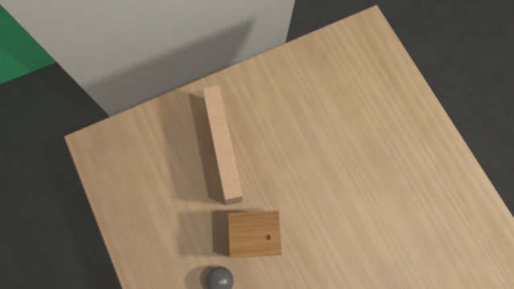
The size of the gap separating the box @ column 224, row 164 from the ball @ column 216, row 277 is 8.7 centimeters.
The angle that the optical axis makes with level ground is 75°.
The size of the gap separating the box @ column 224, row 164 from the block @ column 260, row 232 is 1.8 centimeters.
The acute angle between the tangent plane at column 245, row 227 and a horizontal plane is 0°.
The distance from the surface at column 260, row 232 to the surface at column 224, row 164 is 10.3 centimeters.
